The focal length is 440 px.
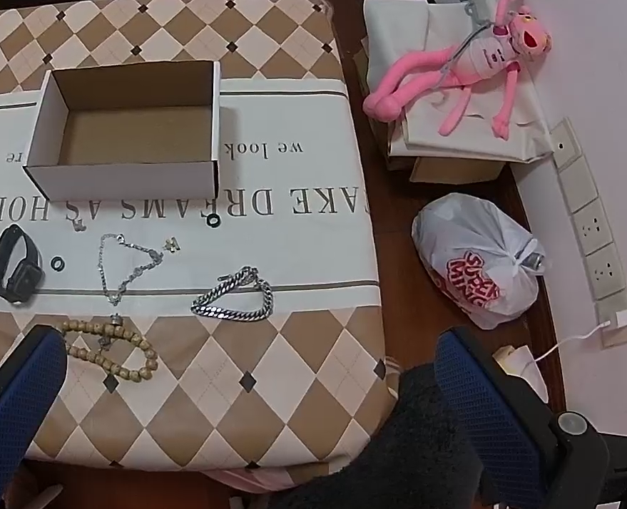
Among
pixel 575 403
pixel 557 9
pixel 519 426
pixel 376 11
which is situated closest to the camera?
pixel 519 426

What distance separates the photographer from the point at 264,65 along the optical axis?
0.49m

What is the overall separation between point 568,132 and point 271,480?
790mm

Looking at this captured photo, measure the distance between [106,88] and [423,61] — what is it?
26.80 inches

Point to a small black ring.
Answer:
(56, 264)

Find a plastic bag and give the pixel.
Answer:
[481,267]

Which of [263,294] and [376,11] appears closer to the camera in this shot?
[263,294]

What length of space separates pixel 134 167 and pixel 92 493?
66.0 cm

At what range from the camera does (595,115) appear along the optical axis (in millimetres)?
663

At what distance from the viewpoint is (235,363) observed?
1.228 feet

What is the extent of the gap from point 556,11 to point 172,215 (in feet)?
2.69

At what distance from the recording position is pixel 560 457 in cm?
6.7

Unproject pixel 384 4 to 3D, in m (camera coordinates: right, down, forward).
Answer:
(0.182, -0.571, 0.899)

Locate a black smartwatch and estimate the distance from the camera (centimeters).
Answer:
(14,264), 35.7 centimeters

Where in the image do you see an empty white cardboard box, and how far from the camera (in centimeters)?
(122,180), 36.5 centimeters

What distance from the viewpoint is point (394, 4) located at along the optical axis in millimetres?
899

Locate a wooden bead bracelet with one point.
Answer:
(110, 348)

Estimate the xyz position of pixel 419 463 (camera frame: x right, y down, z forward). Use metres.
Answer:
(0.097, 0.184, 0.350)

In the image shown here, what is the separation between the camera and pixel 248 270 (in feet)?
1.32

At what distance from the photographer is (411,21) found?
88.9cm

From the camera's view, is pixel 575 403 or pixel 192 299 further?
pixel 575 403

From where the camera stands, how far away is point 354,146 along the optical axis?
1.554 ft

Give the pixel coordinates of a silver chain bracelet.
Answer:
(234, 294)
